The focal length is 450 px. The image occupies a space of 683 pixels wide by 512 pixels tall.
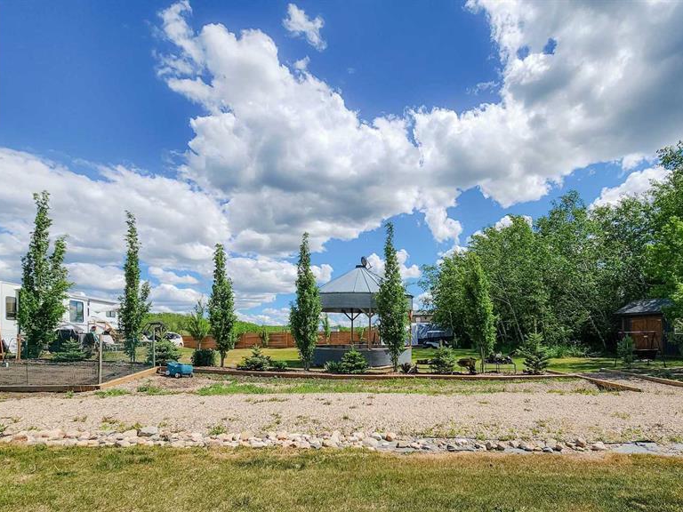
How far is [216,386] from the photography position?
43.1 feet

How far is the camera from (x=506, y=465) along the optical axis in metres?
5.61

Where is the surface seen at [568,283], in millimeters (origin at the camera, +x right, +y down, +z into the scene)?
(14563, 1743, 28744)

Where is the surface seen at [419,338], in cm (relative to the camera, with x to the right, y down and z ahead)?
(778, 820, 4495)

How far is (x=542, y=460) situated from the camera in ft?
19.1

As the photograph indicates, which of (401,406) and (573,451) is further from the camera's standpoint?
(401,406)

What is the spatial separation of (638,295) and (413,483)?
31.0 meters

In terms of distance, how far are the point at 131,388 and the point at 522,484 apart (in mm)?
11186

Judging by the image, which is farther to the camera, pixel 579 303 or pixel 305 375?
pixel 579 303

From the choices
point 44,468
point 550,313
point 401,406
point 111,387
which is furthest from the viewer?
point 550,313

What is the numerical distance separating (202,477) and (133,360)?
52.2ft

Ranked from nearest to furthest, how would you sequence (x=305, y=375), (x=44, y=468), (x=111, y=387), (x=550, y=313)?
(x=44, y=468) < (x=111, y=387) < (x=305, y=375) < (x=550, y=313)

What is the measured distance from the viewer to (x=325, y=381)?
14125 mm

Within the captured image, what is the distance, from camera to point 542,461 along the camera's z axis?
5740 millimetres

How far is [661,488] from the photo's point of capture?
474 centimetres

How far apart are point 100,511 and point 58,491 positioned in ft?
2.77

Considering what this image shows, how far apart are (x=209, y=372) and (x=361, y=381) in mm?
5793

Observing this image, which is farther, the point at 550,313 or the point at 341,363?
the point at 550,313

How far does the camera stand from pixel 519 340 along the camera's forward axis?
30280mm

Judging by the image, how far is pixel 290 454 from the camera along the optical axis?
20.1 ft

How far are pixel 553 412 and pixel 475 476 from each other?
4.46m

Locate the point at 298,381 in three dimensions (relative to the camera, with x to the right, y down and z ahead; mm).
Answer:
(-1358, 3998, 14380)

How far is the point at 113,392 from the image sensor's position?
11.7m
